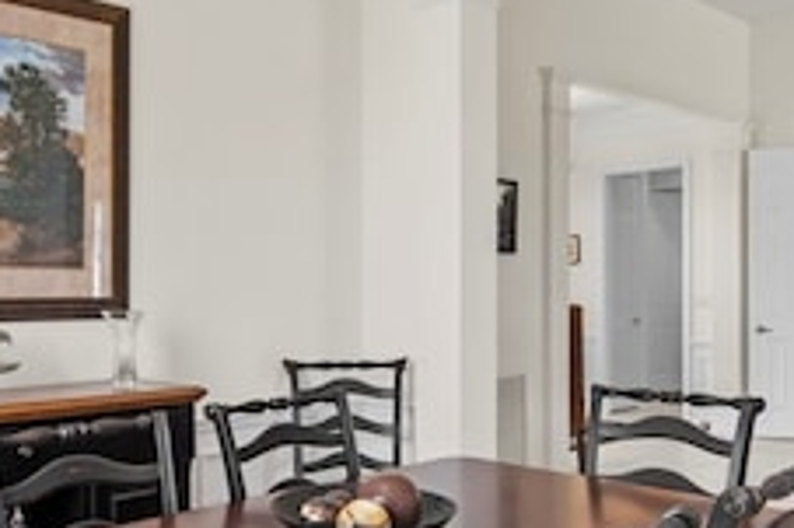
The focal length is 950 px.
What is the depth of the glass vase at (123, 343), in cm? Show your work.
Edges: (122, 310), (122, 387)
Physical size ~ 26.0 cm
Size in the image = 387 - 310 = 77 px
Depth = focal length * physical size / size in the image = 950 * 26.0 / 77 = 320.8 cm
